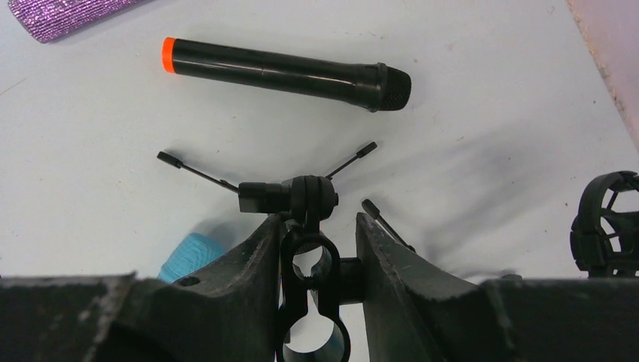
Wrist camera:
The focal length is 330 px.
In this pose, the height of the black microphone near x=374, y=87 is 5 cm.
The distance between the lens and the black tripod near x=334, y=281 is 12 cm.
